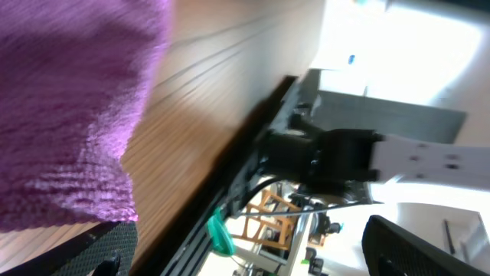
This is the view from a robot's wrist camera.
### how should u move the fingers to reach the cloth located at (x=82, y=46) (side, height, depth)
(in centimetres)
Go 8.1 cm left, 5.9 cm up and 5.9 cm forward.

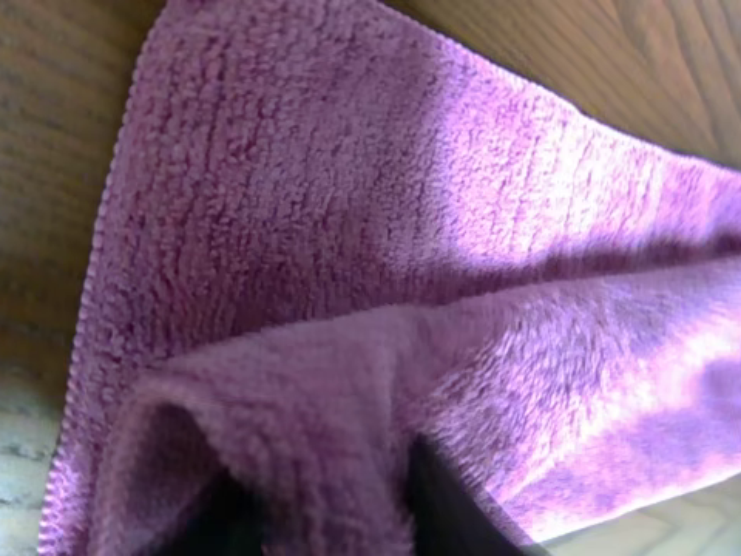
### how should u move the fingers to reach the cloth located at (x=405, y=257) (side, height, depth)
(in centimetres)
Go 1.8 cm right, 1.9 cm up and 5.1 cm forward.

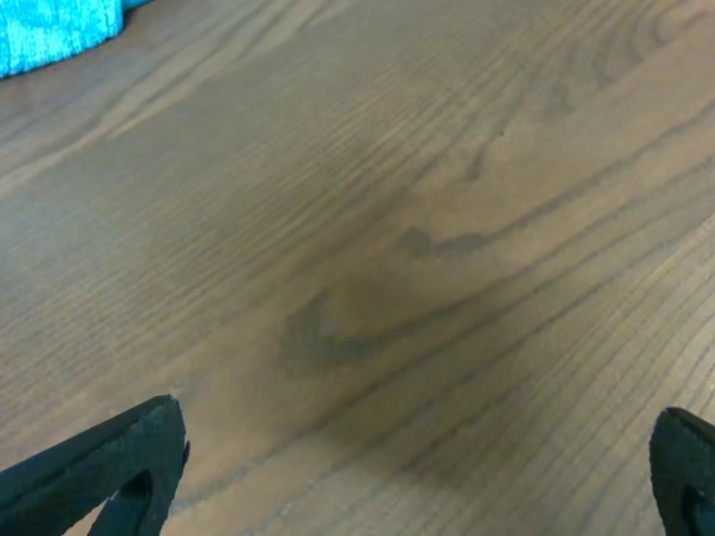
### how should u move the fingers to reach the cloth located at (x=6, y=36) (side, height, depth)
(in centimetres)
Go 27.6 cm left, 7.8 cm up and 28.3 cm forward.

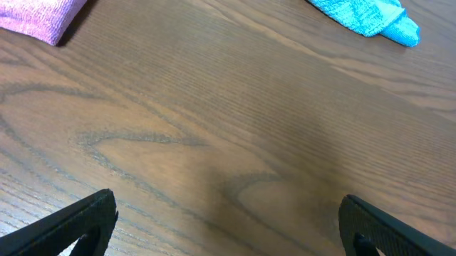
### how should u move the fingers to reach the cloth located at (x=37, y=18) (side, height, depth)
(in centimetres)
Go 19.2 cm left, 7.5 cm up and 18.4 cm forward.

